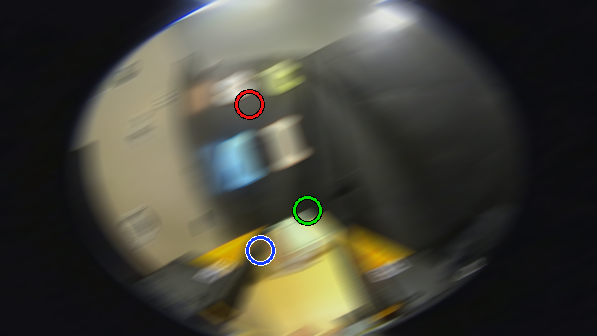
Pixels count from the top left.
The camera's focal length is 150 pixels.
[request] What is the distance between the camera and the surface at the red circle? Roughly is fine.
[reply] 0.76 m.
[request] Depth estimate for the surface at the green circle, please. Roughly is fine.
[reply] Maybe 0.93 m.
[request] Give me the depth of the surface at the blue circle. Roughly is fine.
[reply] About 0.13 m.
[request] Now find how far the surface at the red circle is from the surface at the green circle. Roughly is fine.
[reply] The distance is about 0.84 m.
